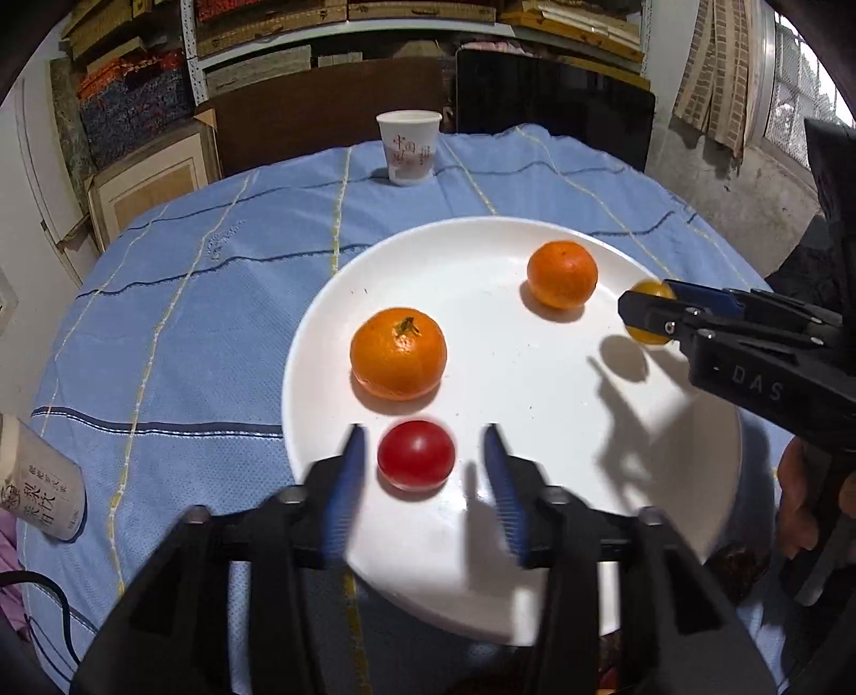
1. Does the red tomato located at x=417, y=452 span less than 15 mm in width? Yes or no?
No
2. Along the horizontal axis of the image, is the white oval plate located at x=610, y=416 left or right of the red tomato located at x=417, y=452?
Right
3. On the image's horizontal axis, does the paper cup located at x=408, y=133 fall left or right of the white oval plate located at x=610, y=416?
Left
4. Imagine the robot picked up the paper cup and placed it at the white oval plate located at x=610, y=416. Would it have moved the object closer to the camera or farther from the camera?
Closer
